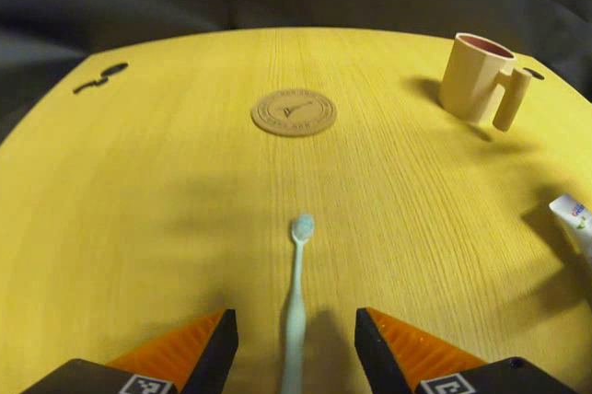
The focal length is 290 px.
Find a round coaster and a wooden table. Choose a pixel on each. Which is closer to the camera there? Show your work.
Round coaster: at (295, 111), depth: about 30.6 cm
Wooden table: at (94, 232), depth: about 19.1 cm
Compare the depths: 19.1 < 30.6
Closer to the camera: wooden table
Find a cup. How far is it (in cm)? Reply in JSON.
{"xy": [481, 92], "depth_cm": 26.9}
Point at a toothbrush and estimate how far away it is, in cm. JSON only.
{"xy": [292, 326], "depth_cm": 15.0}
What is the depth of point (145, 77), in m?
0.379
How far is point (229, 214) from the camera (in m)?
0.212
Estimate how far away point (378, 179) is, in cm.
23.9
